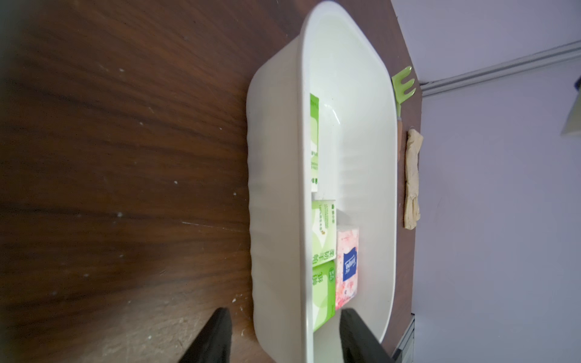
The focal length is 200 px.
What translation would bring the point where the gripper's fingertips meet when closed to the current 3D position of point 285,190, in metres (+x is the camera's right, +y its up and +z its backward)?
(-0.003, 0.052, -0.018)

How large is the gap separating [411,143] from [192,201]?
57.9 cm

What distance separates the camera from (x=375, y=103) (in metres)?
0.21

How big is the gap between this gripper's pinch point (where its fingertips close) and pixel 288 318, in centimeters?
3.2

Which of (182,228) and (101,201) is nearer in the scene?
(101,201)

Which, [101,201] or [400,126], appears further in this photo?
[400,126]

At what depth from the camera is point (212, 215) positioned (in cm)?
13.4

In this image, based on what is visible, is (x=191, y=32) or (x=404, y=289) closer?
(x=191, y=32)

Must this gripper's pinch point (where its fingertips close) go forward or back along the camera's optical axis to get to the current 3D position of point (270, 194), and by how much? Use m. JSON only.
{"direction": "forward", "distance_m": 0.031}

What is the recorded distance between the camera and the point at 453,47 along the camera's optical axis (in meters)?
0.54

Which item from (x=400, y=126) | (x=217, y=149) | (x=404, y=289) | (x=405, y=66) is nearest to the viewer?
(x=217, y=149)

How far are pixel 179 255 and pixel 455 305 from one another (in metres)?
0.80

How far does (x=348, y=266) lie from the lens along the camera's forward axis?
0.21 metres

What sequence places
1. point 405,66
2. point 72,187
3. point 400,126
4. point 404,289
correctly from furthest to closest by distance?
point 404,289, point 405,66, point 400,126, point 72,187

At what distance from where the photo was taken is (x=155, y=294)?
110mm

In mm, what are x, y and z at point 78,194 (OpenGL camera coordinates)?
(-92, 0, -88)

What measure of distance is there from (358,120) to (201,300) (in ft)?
0.70

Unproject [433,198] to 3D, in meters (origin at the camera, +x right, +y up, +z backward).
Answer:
(0.467, -0.015, -0.664)

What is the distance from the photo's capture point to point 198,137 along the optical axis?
0.413 ft

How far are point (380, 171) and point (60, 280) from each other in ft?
0.81

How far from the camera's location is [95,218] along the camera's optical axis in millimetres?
92

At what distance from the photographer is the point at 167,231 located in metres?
0.11

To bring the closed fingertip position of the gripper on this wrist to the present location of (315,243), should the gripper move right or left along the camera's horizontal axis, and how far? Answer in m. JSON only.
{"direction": "right", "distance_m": 0.020}

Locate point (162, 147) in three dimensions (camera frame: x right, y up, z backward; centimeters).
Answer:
(-7.0, 2.4, -11.1)

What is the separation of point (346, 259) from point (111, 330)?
0.18m

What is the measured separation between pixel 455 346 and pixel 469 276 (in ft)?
0.66

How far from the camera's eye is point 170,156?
115 mm
